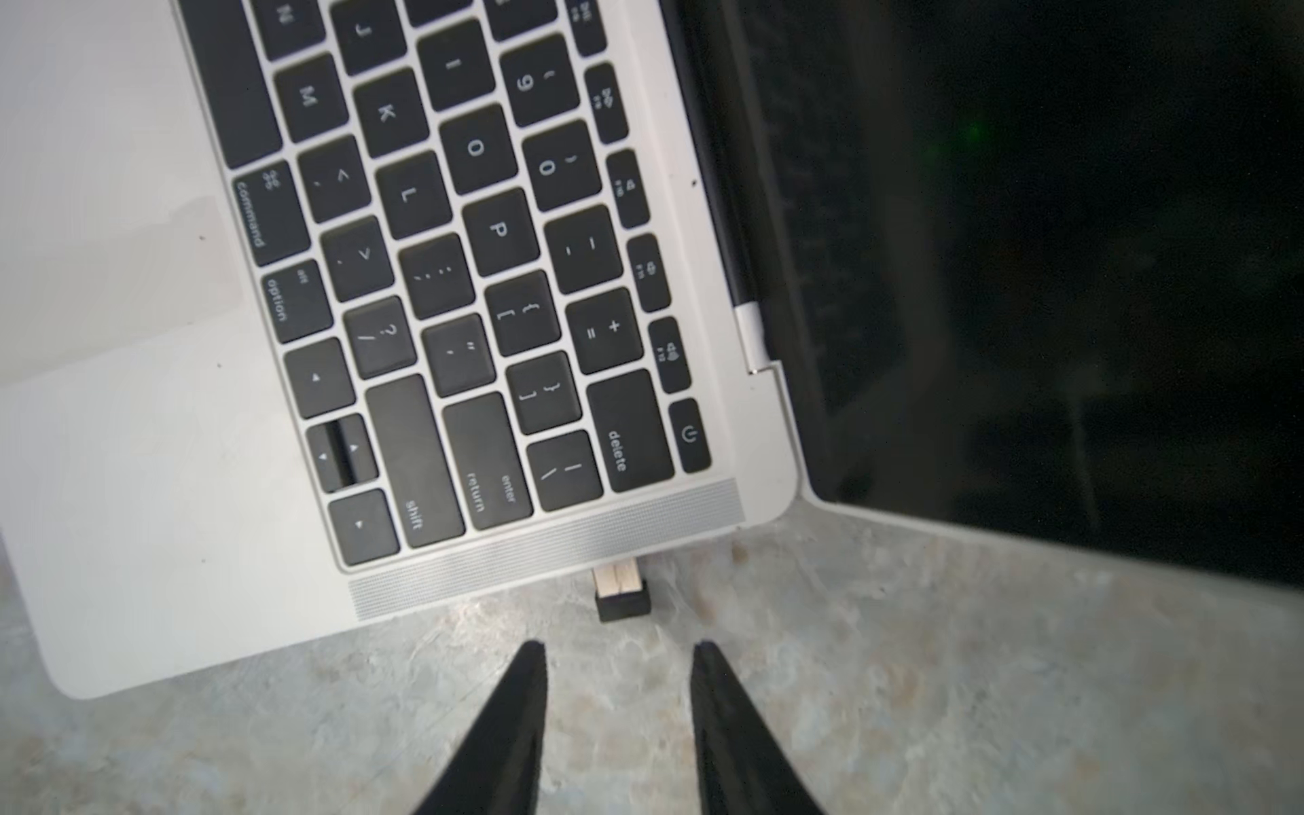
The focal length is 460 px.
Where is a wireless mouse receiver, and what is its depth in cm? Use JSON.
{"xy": [623, 595], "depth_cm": 12.4}
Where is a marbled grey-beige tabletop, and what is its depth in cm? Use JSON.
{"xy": [918, 670], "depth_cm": 12.5}
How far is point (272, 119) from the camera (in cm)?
11.2
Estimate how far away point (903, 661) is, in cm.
12.5
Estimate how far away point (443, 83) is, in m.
0.109
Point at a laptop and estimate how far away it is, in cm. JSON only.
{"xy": [140, 422], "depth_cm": 12.2}
